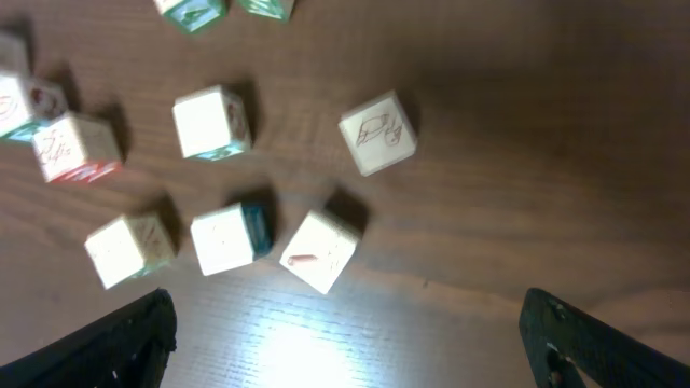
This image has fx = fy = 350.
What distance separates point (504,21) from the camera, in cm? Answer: about 19.4 centimeters
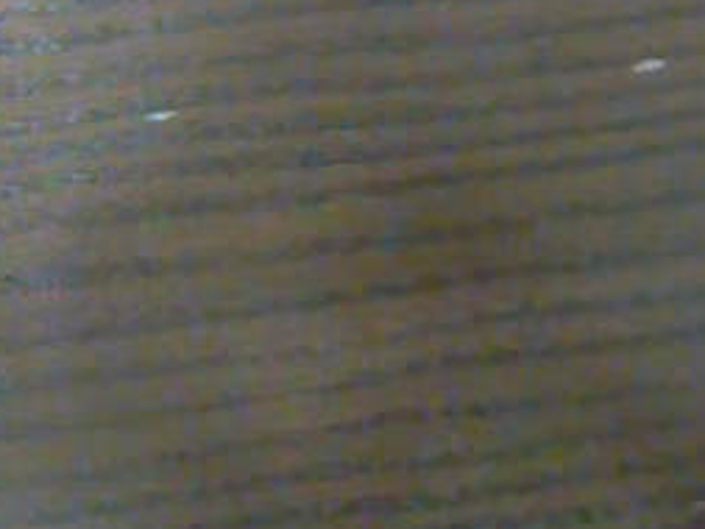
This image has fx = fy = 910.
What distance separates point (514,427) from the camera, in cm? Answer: about 9.6 centimeters
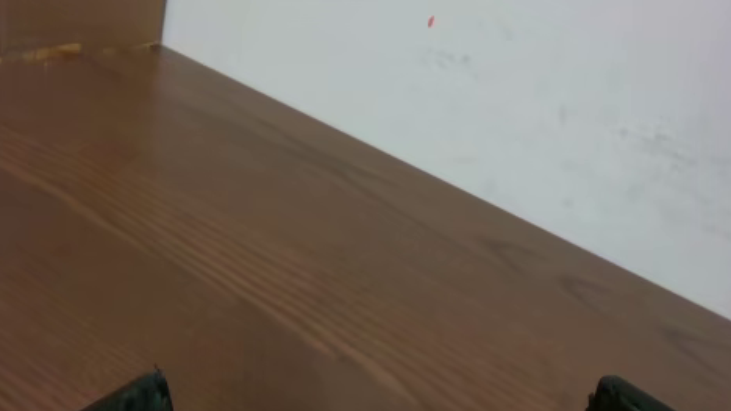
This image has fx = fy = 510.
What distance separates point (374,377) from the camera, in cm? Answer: about 32.6 centimeters
